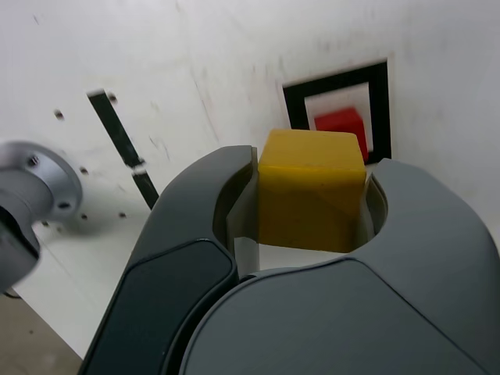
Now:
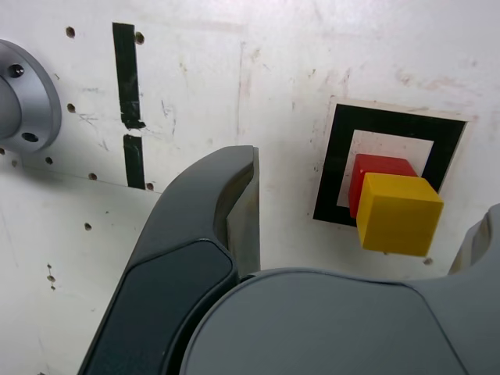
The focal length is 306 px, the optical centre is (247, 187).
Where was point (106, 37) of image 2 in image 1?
[87, 107]
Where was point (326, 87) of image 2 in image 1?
[269, 77]
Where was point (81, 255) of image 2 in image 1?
hidden
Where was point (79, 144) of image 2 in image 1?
[101, 195]
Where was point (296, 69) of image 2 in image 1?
[240, 72]
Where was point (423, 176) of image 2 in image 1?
[372, 112]
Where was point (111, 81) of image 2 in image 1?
[105, 138]
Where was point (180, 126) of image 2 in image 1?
[171, 150]
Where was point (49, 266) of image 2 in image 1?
hidden
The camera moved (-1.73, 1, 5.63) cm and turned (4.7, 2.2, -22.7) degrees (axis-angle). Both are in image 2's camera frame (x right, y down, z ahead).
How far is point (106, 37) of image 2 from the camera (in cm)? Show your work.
Match in image 1: (87, 107)
Lens distortion: small
Corrected for the turn = (87, 107) rotated by (-4.7, -2.2, 22.7) degrees = (115, 75)
Disparity in y = 75 - 37 = 38 px
Pixels from centre = 75 - 187 = -112 px
Depth = (focal length × move down - pixels from centre × move ahead) / disparity = (306 × 1 - (-112) × 5.63) / 38 = (306 - (-630.56)) / 38 = 936.56 / 38 = 24.6 cm
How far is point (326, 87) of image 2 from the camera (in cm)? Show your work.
Match in image 1: (269, 77)
Lens distortion: small
Corrected for the turn = (269, 77) rotated by (-4.7, -2.2, 22.7) degrees = (292, 118)
Disparity in x = 292 - 326 = -34 px
Pixels from centre = 292 - 247 = 45 px
Depth = (focal length × move right - pixels from centre × move ahead) / disparity = (306 × (-1.73) - 45 × 5.63) / (-34) = (-529.38 - 253.35) / (-34) = -782.73 / (-34) = 23.0 cm
